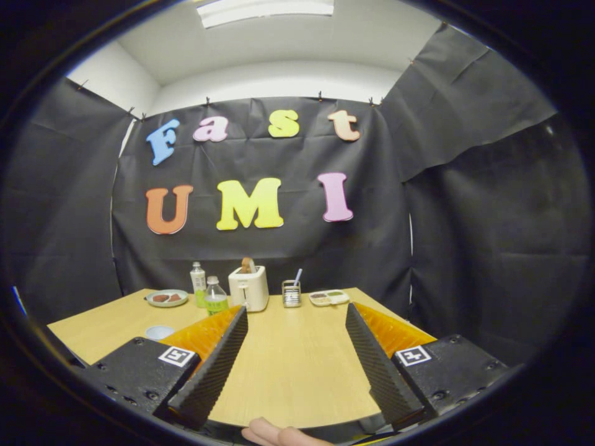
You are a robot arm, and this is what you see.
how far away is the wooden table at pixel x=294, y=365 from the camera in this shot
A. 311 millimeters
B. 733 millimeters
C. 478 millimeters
A
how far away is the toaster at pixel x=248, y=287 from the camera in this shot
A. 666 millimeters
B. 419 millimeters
A
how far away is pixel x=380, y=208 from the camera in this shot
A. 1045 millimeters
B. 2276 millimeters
A
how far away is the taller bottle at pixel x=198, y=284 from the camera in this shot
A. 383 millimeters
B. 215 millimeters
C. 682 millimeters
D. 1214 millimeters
C
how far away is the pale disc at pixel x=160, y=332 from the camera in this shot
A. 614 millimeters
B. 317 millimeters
B
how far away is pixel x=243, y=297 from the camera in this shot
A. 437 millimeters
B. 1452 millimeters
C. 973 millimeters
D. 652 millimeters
D
